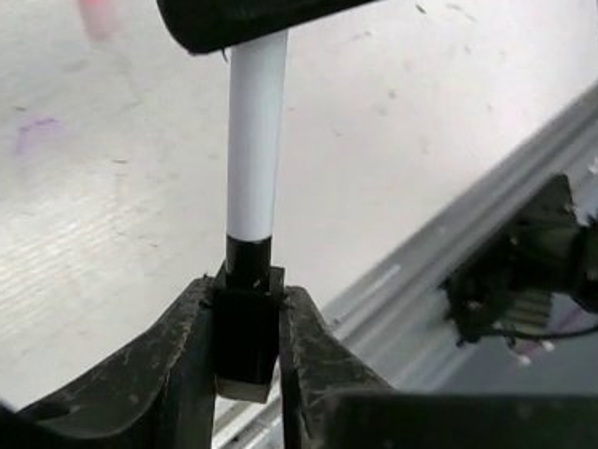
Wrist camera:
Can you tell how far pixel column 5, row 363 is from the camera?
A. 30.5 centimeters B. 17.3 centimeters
A
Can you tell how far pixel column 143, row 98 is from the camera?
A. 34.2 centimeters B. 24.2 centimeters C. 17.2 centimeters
A
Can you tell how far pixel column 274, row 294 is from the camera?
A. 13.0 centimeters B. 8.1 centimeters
A
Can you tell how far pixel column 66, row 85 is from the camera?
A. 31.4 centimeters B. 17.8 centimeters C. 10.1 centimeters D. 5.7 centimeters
A
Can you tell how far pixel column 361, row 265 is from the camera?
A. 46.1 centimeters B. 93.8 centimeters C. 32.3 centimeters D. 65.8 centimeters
A
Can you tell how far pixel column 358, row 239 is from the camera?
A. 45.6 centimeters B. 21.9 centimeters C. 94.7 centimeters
A
